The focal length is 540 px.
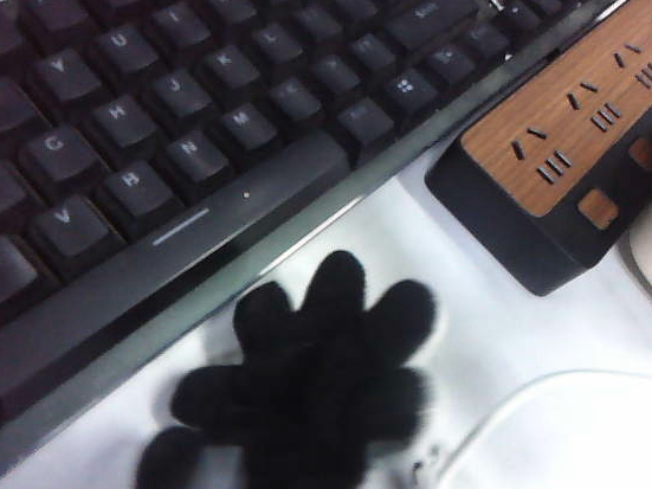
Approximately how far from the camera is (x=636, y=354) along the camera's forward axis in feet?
0.713

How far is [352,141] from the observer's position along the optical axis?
0.576 feet

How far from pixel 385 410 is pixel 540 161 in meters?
0.111

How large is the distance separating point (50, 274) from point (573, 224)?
0.171 metres

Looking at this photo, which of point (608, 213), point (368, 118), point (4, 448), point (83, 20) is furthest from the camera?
point (608, 213)

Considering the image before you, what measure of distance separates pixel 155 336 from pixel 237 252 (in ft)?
0.105

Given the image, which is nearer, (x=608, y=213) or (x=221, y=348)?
(x=221, y=348)

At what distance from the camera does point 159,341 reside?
15.3 centimetres

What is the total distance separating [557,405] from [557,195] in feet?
0.258

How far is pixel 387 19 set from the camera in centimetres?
19.8

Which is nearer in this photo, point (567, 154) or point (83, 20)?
point (83, 20)

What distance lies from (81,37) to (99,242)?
0.062 metres

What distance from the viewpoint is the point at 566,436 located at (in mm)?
194

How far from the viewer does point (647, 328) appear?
0.737ft

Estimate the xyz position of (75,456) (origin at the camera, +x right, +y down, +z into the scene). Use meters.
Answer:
(-0.068, 0.058, 0.152)

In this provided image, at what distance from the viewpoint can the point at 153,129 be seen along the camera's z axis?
153 millimetres

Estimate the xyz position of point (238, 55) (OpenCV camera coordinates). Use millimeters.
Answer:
(-27, -60, 170)

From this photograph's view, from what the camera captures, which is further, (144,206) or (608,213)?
(608,213)

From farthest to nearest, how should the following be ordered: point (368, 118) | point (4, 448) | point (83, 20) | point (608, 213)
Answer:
point (608, 213), point (368, 118), point (83, 20), point (4, 448)

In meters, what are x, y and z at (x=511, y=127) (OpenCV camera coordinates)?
(0.073, -0.046, 0.207)

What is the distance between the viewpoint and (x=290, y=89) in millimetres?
172

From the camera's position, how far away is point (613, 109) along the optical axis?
224mm

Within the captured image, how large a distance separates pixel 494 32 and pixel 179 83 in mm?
128
